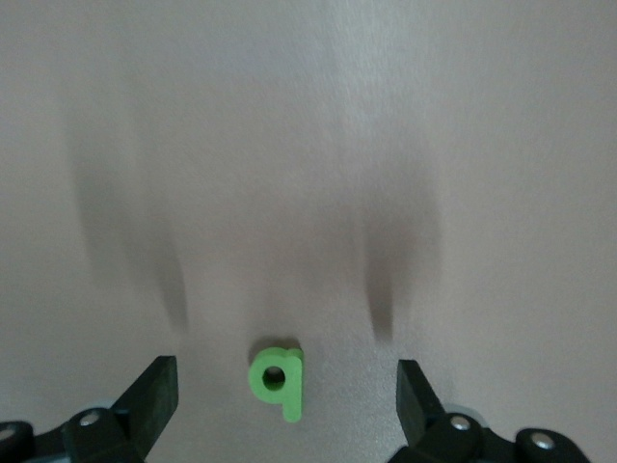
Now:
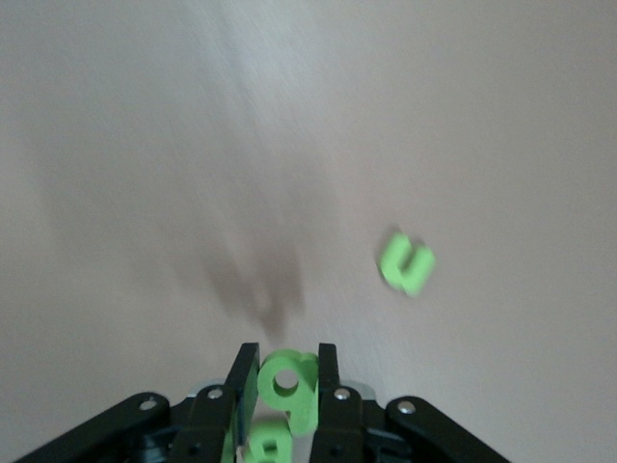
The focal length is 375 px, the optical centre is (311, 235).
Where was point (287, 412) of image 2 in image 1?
moved
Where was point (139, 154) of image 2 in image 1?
[320, 358]
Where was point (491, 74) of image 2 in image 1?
out of view
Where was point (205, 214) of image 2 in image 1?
[373, 421]
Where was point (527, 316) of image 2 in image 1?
out of view
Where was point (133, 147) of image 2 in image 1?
[316, 350]
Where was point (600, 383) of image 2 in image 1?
out of view
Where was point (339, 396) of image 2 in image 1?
on the gripper
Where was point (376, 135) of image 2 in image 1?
[566, 374]
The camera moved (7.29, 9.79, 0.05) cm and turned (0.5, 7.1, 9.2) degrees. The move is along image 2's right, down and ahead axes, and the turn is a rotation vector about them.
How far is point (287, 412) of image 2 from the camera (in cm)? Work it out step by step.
Match in image 1: it moved, so can't triangulate
Depth by eye ≈ 16.1 cm
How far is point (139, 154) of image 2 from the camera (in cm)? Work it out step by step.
Match in image 1: (320, 358)
Lens distortion: small
With the camera's turn undone = (320, 358) rotated by (-0.5, -7.1, -9.2) degrees = (294, 363)
Disparity in y = 363 − 154 = 209 px
Pixels from centre = 363 − 235 = 128 px
Depth = (focal length × move down − pixels from centre × move ahead) ÷ disparity = (375 × 9.79 − 128 × 0.05) ÷ 209 = (3671.25 − 6.4) ÷ 209 = 3664.85 ÷ 209 = 17.5 cm
